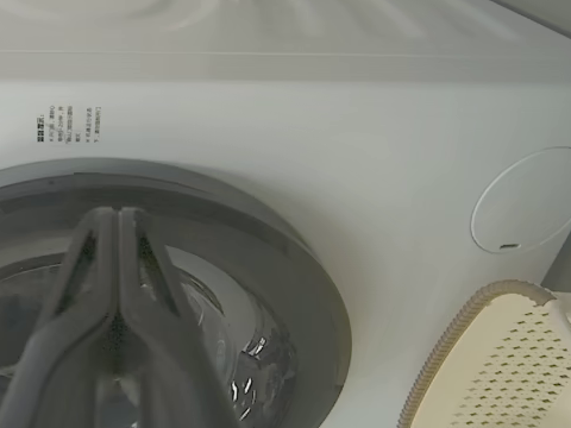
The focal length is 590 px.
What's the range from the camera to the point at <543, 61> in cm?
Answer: 50.7
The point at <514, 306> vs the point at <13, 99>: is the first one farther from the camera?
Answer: yep
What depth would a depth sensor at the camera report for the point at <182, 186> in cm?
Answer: 39.4
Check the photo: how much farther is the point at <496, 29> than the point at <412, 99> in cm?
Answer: 11.6
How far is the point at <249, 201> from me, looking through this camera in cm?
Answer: 42.8
